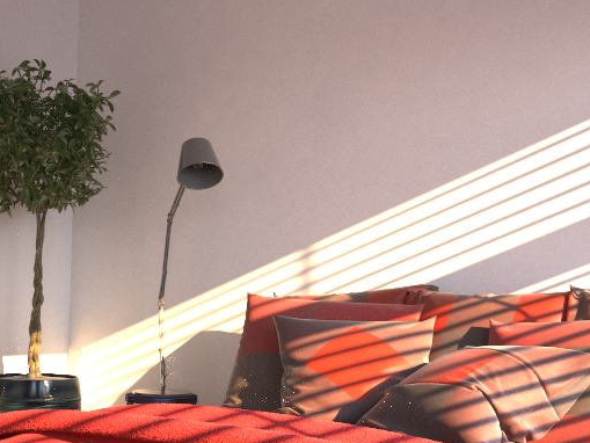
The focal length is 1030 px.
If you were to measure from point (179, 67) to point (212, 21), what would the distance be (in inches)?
11.4

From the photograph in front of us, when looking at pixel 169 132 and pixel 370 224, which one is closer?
pixel 370 224

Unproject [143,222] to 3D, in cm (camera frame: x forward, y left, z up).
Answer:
(525, 77, -1)

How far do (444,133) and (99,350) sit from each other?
86.7 inches

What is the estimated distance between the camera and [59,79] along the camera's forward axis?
18.0ft

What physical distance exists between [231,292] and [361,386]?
151 cm

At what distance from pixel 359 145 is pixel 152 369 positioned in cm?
158

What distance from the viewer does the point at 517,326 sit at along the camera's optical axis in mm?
3605

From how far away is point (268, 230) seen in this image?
4.82m

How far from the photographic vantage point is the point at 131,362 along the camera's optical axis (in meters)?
5.23

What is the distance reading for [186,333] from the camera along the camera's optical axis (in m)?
5.04

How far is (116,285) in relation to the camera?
5324mm

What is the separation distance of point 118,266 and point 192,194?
0.60 meters

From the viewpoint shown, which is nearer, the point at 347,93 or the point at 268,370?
the point at 268,370

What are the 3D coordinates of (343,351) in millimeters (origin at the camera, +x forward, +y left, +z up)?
(3644, -174, -466)

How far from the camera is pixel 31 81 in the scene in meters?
5.01

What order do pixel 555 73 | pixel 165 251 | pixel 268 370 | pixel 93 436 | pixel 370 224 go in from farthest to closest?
pixel 165 251
pixel 370 224
pixel 555 73
pixel 268 370
pixel 93 436

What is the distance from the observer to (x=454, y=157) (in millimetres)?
4315

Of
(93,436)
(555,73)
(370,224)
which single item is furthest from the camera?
(370,224)

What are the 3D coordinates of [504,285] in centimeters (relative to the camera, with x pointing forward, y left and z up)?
(414, -85, -26)

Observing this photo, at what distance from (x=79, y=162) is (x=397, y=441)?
2773 mm

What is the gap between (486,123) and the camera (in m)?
4.25

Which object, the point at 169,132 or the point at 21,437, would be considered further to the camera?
the point at 169,132
